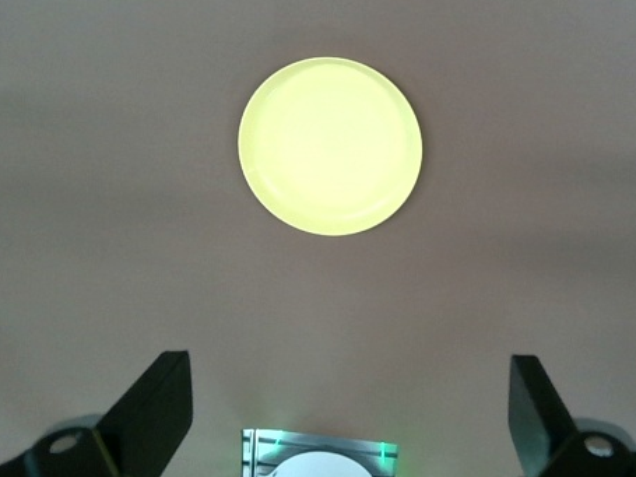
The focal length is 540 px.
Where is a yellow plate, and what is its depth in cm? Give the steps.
Location: (330, 140)
Edge pixels: (238, 146), (421, 146)
Size in pixels = 421 - 238 = 183 px
True size ≈ 18.7 cm
Depth = focal length * true size / size in pixels = 540 * 18.7 / 183 = 55.2 cm
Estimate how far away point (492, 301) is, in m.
0.609
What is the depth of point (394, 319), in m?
0.619
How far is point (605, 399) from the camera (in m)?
0.640
